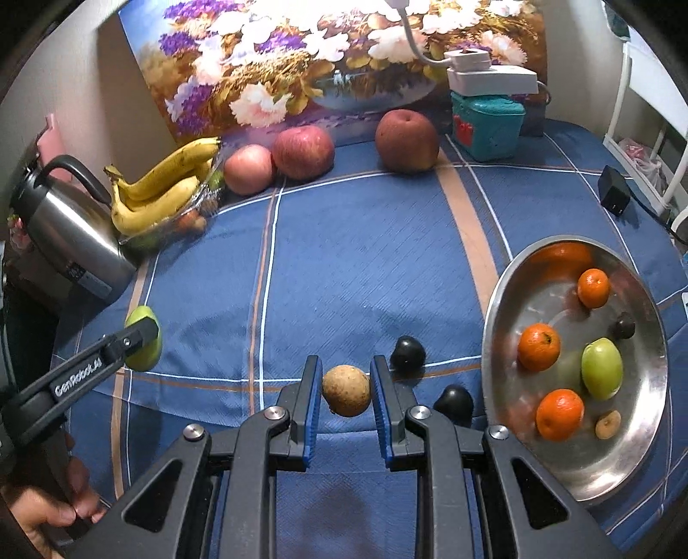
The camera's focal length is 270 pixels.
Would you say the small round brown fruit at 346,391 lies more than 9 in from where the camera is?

no

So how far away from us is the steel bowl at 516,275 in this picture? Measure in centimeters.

It's about 17.6 cm away.

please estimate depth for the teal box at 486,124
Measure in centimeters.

22.7 cm.

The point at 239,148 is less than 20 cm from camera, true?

no

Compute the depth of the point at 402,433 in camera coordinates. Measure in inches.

Estimated at 2.9 in.

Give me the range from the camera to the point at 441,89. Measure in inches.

10.2 in or so.

